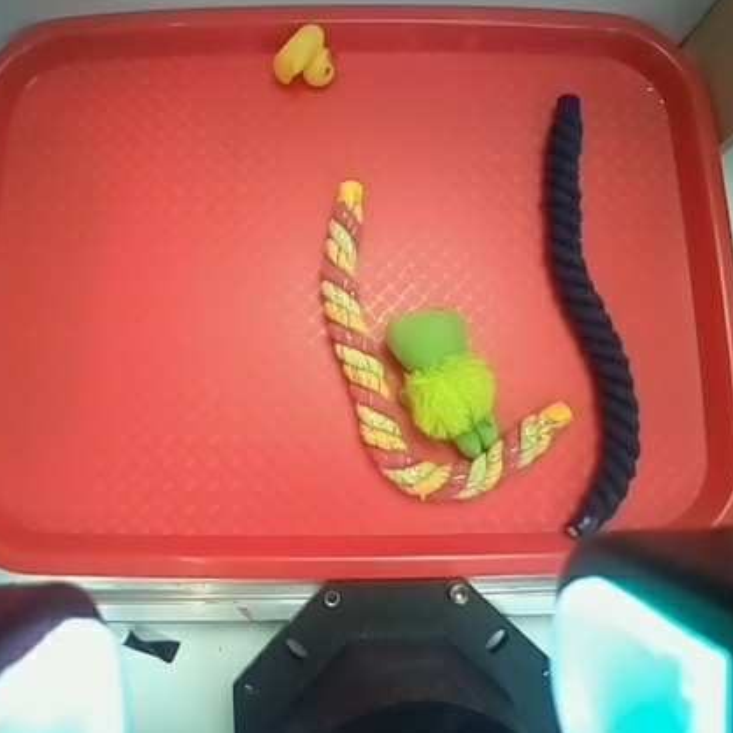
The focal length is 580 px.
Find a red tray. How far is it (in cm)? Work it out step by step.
Location: (7, 272)
Opposite edges: (344, 7), (344, 577)
Size in pixels = 577 - 7 = 570 px
Actual size ≈ 30.0 cm
Depth = focal length · actual size / size in pixels = 580 · 30.0 / 570 = 30.5 cm
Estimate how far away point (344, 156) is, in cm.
30.8
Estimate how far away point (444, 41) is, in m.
0.312
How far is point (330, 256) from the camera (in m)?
0.297
